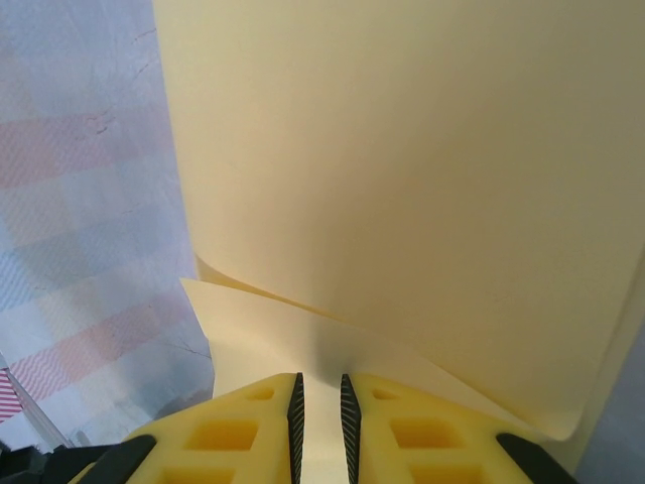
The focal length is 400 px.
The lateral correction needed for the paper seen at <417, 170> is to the right.
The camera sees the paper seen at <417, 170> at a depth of 6.6 cm.
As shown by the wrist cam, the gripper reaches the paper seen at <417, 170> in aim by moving up.
